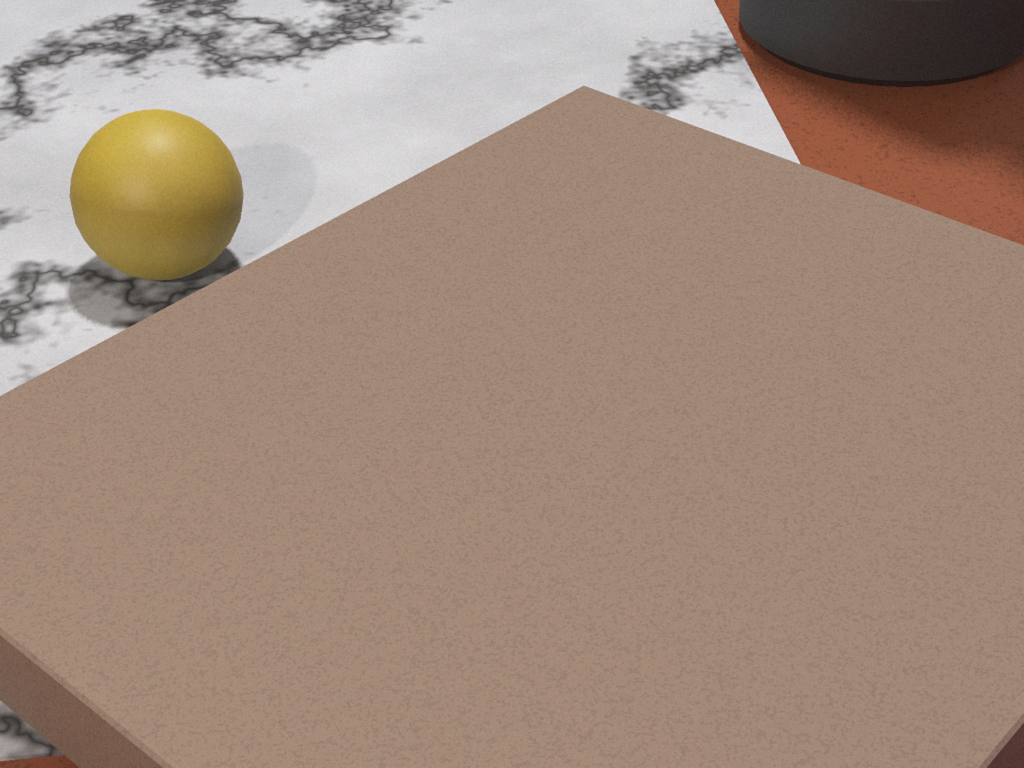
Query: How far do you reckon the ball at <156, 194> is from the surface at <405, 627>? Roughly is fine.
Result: approx. 16 cm
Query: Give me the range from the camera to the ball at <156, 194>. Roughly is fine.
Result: approx. 40 cm
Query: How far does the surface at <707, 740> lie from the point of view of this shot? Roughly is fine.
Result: approx. 27 cm
